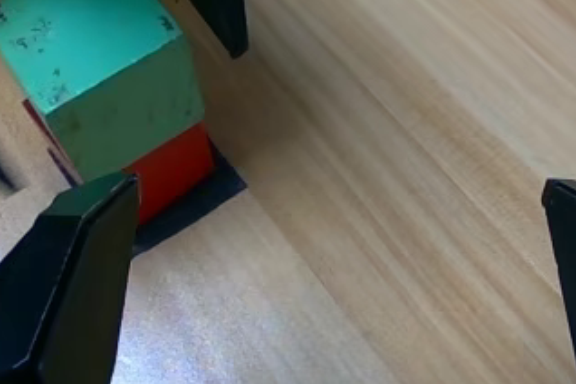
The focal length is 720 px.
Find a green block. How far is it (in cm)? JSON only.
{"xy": [95, 58], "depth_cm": 18.4}
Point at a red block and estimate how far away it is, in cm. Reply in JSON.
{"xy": [169, 172], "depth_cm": 23.1}
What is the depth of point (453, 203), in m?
0.24
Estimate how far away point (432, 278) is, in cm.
22.6
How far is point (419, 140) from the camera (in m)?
0.25
